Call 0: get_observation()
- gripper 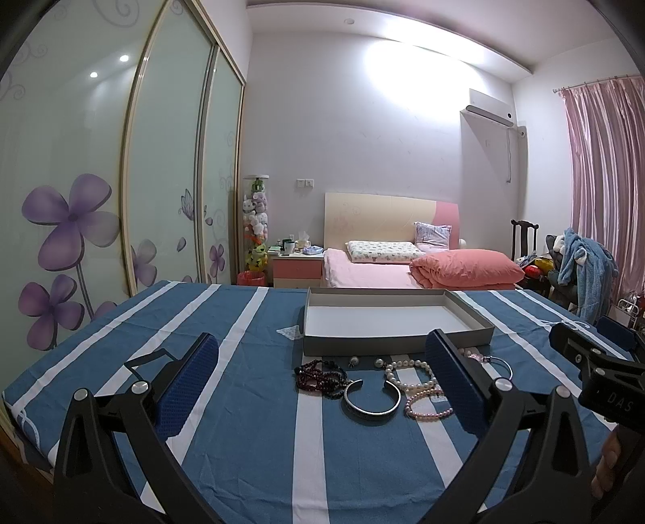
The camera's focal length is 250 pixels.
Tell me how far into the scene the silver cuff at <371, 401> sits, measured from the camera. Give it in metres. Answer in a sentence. The silver cuff at <371, 401> sits 0.25 metres from the camera.
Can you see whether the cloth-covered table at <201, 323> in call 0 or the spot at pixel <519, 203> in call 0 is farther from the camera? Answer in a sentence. In terms of distance to the camera, between the cloth-covered table at <201, 323> in call 0 and the spot at pixel <519, 203> in call 0 the larger belongs to the spot at pixel <519, 203> in call 0.
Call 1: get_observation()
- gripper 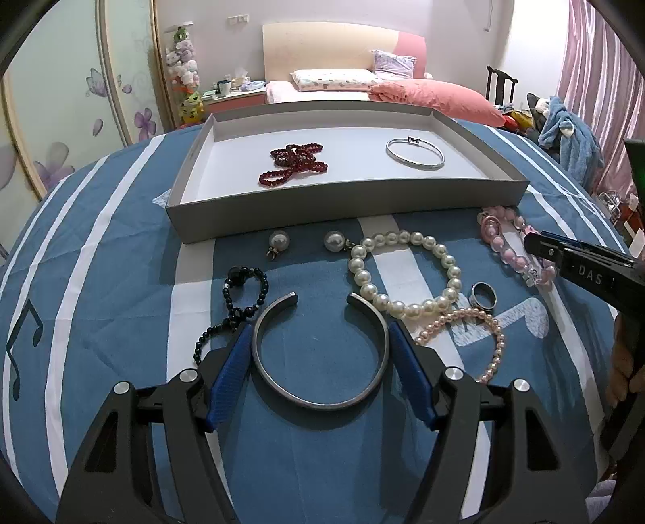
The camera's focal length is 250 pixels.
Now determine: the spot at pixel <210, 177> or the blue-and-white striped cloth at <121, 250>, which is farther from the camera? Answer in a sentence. When the spot at pixel <210, 177> and the blue-and-white striped cloth at <121, 250> are compared by camera distance, the farther is the spot at pixel <210, 177>.
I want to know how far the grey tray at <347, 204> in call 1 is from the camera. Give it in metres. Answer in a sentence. In camera coordinates, the grey tray at <347, 204> in call 1 has a depth of 0.16 metres.
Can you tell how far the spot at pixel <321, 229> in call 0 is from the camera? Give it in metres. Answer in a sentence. Looking through the camera, the spot at pixel <321, 229> in call 0 is about 2.44 metres away.
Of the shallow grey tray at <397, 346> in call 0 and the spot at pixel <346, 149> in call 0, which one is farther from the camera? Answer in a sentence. As for the spot at pixel <346, 149> in call 0 and the shallow grey tray at <397, 346> in call 0, the farther away is the spot at pixel <346, 149> in call 0.
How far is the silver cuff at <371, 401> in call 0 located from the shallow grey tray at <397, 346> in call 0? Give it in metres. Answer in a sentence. The distance of the silver cuff at <371, 401> in call 0 from the shallow grey tray at <397, 346> in call 0 is about 0.11 metres.
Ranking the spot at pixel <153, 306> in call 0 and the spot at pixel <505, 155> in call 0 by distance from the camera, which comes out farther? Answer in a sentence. Looking at the spot at pixel <153, 306> in call 0 and the spot at pixel <505, 155> in call 0, the one further back is the spot at pixel <505, 155> in call 0.
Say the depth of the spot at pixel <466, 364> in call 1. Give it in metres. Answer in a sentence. The camera is separated from the spot at pixel <466, 364> in call 1 by 0.11 metres.
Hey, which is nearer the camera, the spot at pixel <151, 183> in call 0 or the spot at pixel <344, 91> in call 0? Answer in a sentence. When the spot at pixel <151, 183> in call 0 and the spot at pixel <344, 91> in call 0 are compared by distance to the camera, the closer is the spot at pixel <151, 183> in call 0.
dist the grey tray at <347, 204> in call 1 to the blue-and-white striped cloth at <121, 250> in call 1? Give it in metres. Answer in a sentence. A string stretched from the grey tray at <347, 204> in call 1 to the blue-and-white striped cloth at <121, 250> in call 1 would measure 0.18 metres.
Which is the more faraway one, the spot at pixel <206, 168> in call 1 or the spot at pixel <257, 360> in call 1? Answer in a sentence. Of the spot at pixel <206, 168> in call 1 and the spot at pixel <257, 360> in call 1, the camera is farther from the spot at pixel <206, 168> in call 1.
